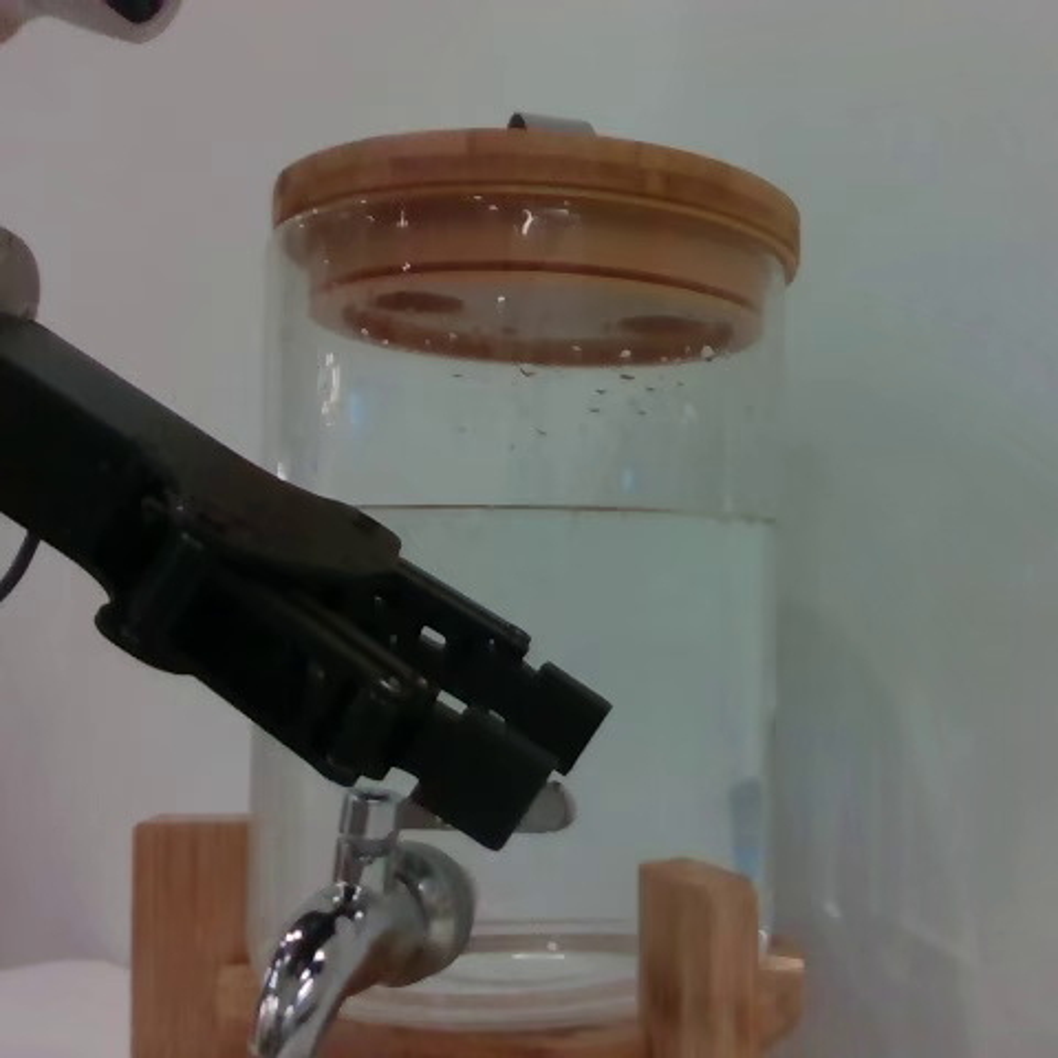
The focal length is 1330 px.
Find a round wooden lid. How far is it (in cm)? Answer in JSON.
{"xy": [468, 159], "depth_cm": 32.4}
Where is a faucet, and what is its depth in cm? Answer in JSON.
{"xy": [393, 915], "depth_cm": 30.8}
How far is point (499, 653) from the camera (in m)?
0.30
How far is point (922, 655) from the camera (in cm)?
46.2
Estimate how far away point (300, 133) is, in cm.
66.2
